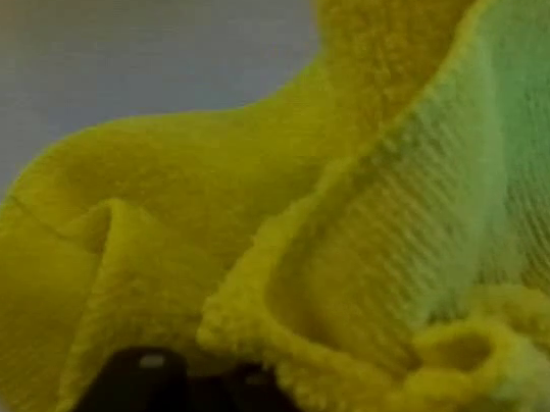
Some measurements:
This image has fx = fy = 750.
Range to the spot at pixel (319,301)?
It's 12.8 cm away.
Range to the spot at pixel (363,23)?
That's 14.6 cm.
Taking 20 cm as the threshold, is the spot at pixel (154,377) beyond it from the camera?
No.
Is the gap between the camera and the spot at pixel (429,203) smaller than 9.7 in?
Yes.
